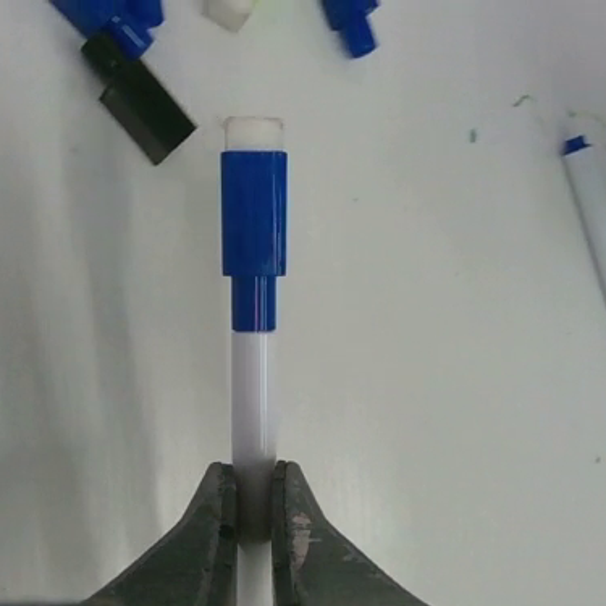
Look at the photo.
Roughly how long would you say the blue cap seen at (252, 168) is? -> Approximately 1.3 in.
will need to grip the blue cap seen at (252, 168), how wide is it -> Approximately 0.5 in.
